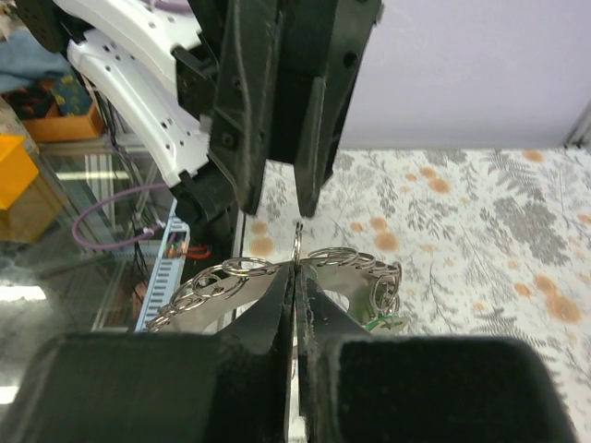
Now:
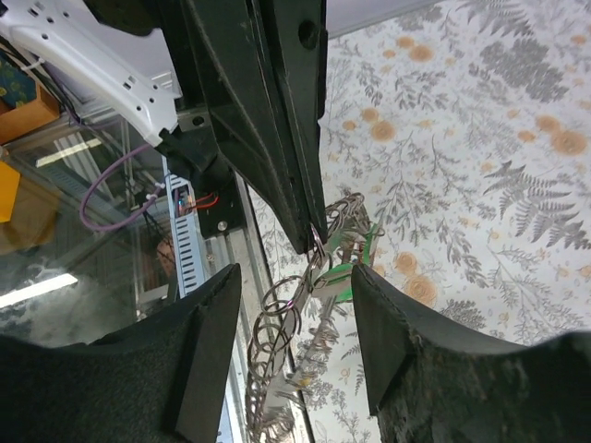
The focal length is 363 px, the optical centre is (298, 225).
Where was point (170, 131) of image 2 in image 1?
[191, 175]
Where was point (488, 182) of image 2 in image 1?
[477, 322]
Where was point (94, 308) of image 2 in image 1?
[41, 321]
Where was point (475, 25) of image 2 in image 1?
[493, 177]
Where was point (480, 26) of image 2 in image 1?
[498, 180]
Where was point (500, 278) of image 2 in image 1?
hidden
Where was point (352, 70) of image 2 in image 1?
[373, 180]
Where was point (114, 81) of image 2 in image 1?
[153, 118]
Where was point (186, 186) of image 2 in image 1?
[185, 233]
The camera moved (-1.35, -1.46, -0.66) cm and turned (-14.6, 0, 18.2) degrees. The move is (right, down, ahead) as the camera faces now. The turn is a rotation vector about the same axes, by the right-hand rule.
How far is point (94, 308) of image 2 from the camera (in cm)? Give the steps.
Match in image 1: (41, 321)
Lens distortion: small
Without the rotation = (41, 321) rotated by (14.6, 0, -18.2) degrees = (82, 298)
Disparity in x = 82 - 94 = -12 px
Pixels from centre = 82 - 298 = -216 px
Depth = (focal length * move right - pixels from centre * move ahead) / disparity = (363 * (-1.35) - (-216) * (-0.66)) / (-12) = (-490.05 - 142.56) / (-12) = -632.61 / (-12) = 52.7 cm
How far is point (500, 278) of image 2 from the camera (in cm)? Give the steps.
Match in image 1: hidden, so can't triangulate
Estimated depth ≈ 45.4 cm
